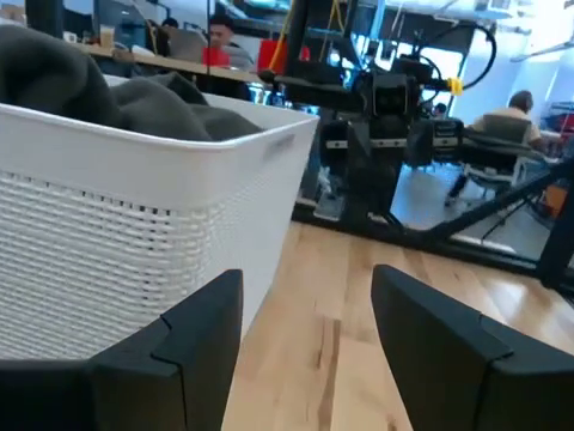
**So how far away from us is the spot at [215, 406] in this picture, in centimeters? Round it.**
Its depth is about 8 cm.

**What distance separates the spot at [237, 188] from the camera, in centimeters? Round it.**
Approximately 17 cm.

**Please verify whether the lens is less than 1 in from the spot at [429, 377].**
no

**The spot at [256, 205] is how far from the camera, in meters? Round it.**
0.23 m or so.

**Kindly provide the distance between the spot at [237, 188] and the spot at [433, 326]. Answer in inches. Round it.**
5 in

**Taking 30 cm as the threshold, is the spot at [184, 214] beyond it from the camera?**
no

